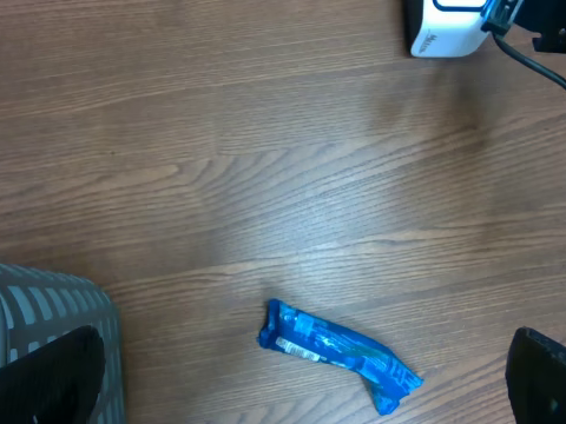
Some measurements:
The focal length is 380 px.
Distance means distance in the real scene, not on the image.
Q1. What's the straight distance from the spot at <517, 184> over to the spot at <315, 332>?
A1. 32.1 cm

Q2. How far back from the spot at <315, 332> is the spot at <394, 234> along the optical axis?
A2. 6.0 cm

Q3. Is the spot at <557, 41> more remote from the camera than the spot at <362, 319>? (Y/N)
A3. N

